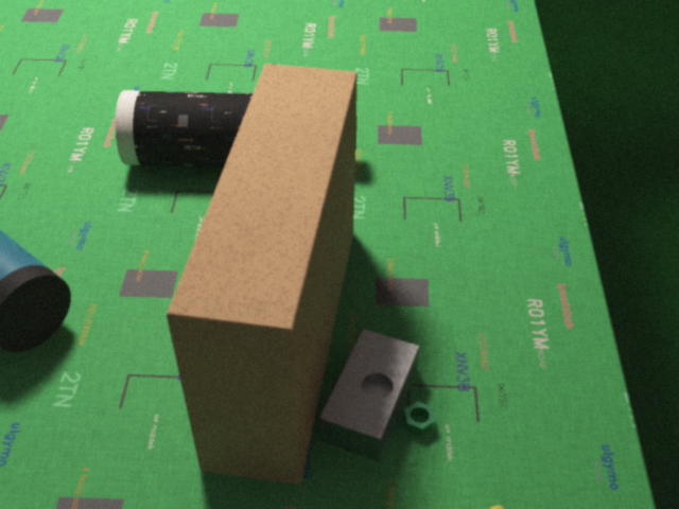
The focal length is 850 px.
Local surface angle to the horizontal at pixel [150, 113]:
30°
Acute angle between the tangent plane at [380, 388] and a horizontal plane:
0°
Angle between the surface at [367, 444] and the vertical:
0°
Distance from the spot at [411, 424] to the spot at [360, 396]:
1.6 inches
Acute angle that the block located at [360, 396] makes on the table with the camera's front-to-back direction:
21°
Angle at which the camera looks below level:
46°
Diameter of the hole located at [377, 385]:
0.8 inches
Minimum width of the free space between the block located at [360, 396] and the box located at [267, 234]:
0.3 inches
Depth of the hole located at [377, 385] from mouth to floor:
0.3 inches
